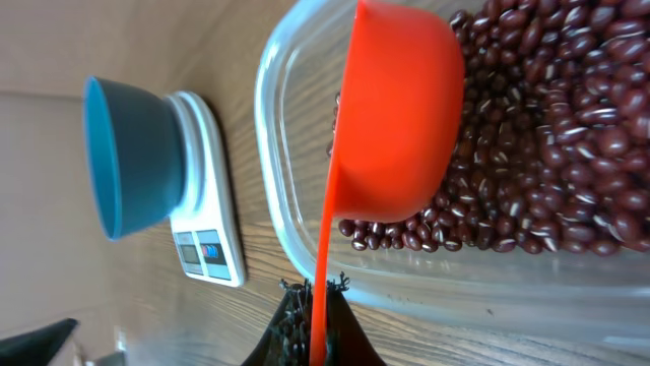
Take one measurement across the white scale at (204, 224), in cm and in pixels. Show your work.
Physical span ≈ 21.4 cm
Edge pixels: (180, 92), (214, 283)
Span in pixels = √((214 - 180)² + (283 - 92)²) = 194 px
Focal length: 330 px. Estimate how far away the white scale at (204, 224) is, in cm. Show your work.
Depth = focal length × physical span / span in pixels = 330 × 21.4 / 194 = 36.4 cm
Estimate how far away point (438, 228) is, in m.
0.129
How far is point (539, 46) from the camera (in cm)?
11.5
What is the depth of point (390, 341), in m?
0.205
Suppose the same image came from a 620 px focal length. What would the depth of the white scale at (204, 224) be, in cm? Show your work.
Depth = focal length × physical span / span in pixels = 620 × 21.4 / 194 = 68.4 cm
